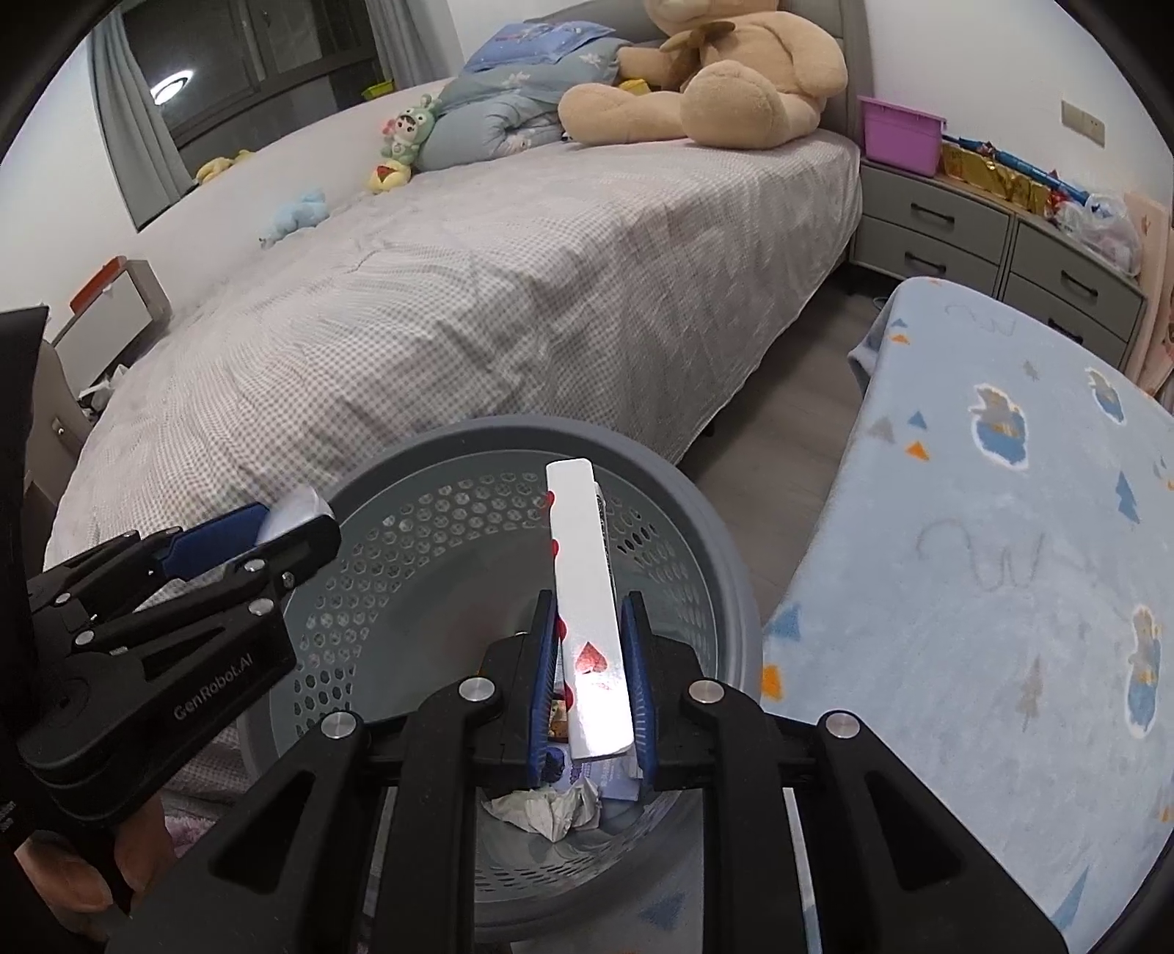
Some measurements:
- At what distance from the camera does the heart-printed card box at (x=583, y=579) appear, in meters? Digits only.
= 0.113
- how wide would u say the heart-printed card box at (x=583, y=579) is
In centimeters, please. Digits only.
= 1.4
